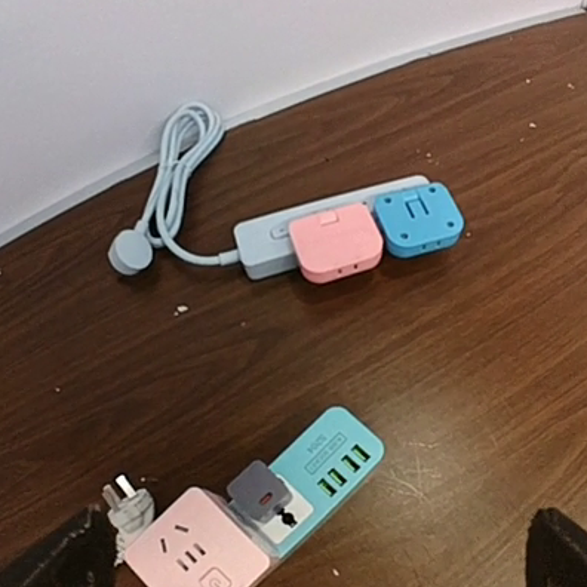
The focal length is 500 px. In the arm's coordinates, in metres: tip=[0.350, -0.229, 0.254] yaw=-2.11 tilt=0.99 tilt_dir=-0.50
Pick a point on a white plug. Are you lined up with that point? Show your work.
White plug: at (129, 507)
Where the gripper would land, going straight down: (338, 559)
Gap right in the picture ≈ -0.137 m
Gap up in the picture ≈ 0.024 m
Picture right, in the arm's axes = (cos(yaw), sin(yaw)) = (cos(-2.11), sin(-2.11)) = (-0.513, -0.858)
Picture up, in the arm's axes = (-sin(yaw), cos(yaw)) = (0.858, -0.513)
Move = gap right × picture right + gap up × picture up = -0.137 × (-0.513, -0.858) + 0.024 × (0.858, -0.513) = (0.091, 0.105) m
Goal = tip + move = (0.350, -0.229) + (0.091, 0.105) = (0.441, -0.124) m
Distance to move = √(0.091² + 0.105²) = 0.139 m
Lined up (within 0.02 m)? 0.139 ≥ 0.02, so no
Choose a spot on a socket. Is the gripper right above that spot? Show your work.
Socket: at (264, 246)
Where the gripper would land, going straight down: (338, 559)
Gap right in the picture ≈ -0.057 m
Gap up in the picture ≈ 0.232 m
Picture right, in the arm's axes = (cos(yaw), sin(yaw)) = (cos(-2.11), sin(-2.11)) = (-0.513, -0.858)
Picture up, in the arm's axes = (-sin(yaw), cos(yaw)) = (0.858, -0.513)
Move = gap right × picture right + gap up × picture up = -0.057 × (-0.513, -0.858) + 0.232 × (0.858, -0.513) = (0.228, -0.070) m
Goal = tip + move = (0.350, -0.229) + (0.228, -0.070) = (0.578, -0.299) m
Distance to move = √(0.228² + (-0.070)²) = 0.239 m
Lined up (within 0.02 m)? 0.239 ≥ 0.02, so no
